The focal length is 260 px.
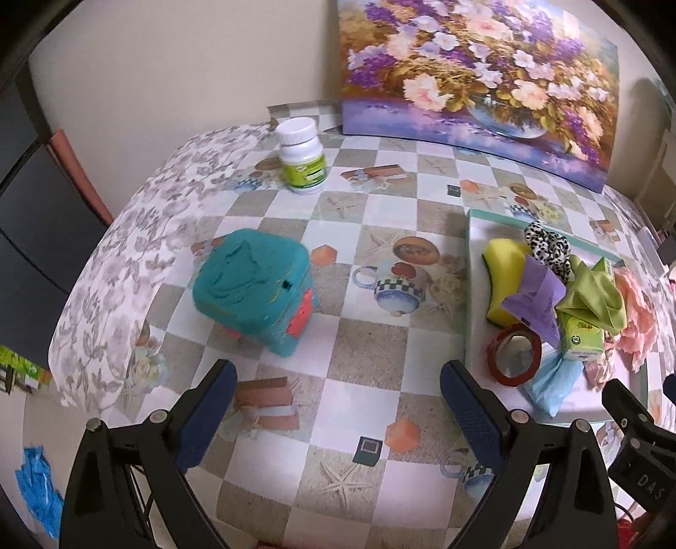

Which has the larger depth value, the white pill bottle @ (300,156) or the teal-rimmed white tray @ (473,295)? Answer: the white pill bottle
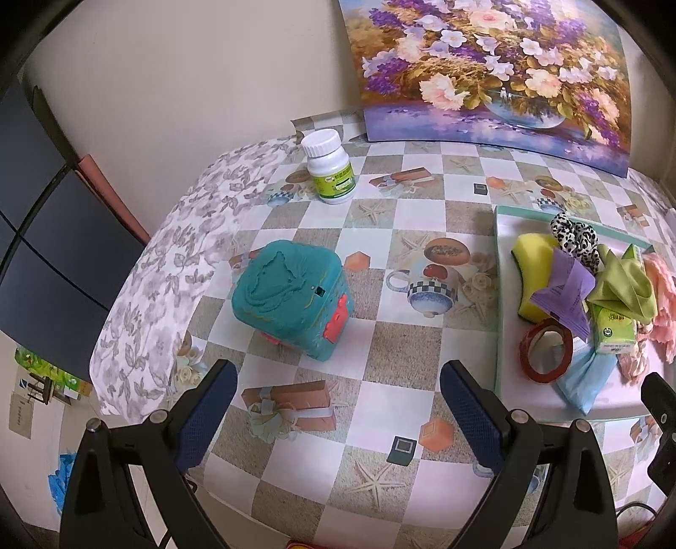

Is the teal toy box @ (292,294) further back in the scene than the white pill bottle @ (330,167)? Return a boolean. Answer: false
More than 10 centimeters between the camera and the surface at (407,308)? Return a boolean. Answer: true
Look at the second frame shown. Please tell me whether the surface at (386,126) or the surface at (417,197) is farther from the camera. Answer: the surface at (386,126)
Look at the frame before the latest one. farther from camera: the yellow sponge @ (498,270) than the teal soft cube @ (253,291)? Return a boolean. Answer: true
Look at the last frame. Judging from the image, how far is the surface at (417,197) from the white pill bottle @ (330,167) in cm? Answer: approximately 12.6 centimeters
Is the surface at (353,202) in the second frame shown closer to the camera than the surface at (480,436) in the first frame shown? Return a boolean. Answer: false
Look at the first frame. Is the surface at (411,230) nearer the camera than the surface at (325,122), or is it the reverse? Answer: the surface at (411,230)
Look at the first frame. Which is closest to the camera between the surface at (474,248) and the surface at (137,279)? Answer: the surface at (474,248)
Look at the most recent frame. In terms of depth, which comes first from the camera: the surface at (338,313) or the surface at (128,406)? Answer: the surface at (338,313)
